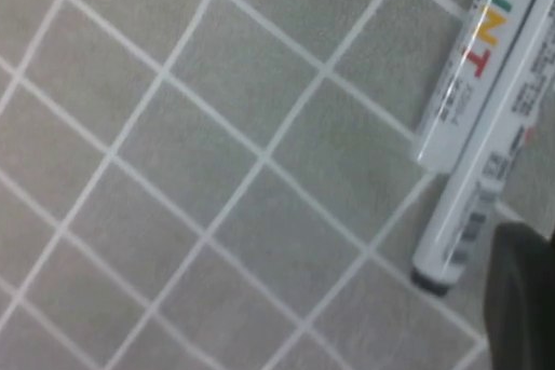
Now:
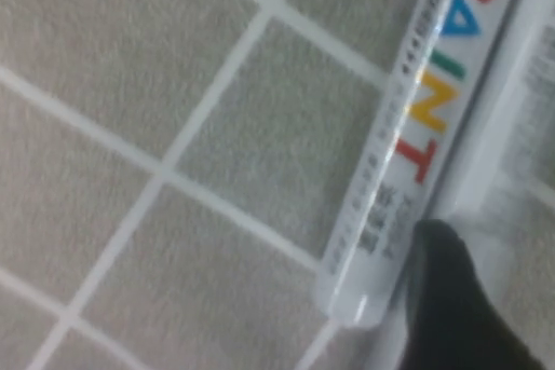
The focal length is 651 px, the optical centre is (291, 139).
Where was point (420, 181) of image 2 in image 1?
[478, 76]
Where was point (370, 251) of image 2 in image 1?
[443, 120]
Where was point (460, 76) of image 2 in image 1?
[508, 9]
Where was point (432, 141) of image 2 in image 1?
[487, 51]
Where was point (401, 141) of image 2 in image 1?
[467, 50]
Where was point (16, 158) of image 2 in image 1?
[246, 57]
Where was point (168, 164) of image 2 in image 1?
[329, 65]
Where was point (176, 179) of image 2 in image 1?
[333, 75]
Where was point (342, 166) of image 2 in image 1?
[437, 74]
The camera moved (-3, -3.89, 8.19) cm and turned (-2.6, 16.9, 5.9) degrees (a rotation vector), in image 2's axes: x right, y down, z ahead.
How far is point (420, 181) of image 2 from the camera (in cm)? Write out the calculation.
Match in image 1: (478, 76)
Lens distortion: small
Corrected for the turn = (478, 76) rotated by (2.6, -16.9, -5.9) degrees = (273, 40)
Parallax in x = 273 - 420 = -147 px
Pixels from centre = 273 - 291 = -18 px
Depth = (focal length * move right - pixels from centre * move ahead) / parallax = (651 * (-3) - (-18) * 8.19) / (-147) = (-1953 - (-147.42)) / (-147) = -1805.58 / (-147) = 12.3 cm
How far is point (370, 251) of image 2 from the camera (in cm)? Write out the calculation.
Match in image 1: (443, 120)
Lens distortion: small
Corrected for the turn = (443, 120) rotated by (2.6, -16.9, -5.9) degrees = (244, 86)
Parallax in y = 86 - 251 = -165 px
Pixels from centre = 86 - 139 = -53 px
Depth = (focal length * move down - pixels from centre * move ahead) / parallax = (651 * (-3.89) - (-53) * 8.19) / (-165) = (-2532.39 - (-434.07)) / (-165) = -2098.32 / (-165) = 12.7 cm
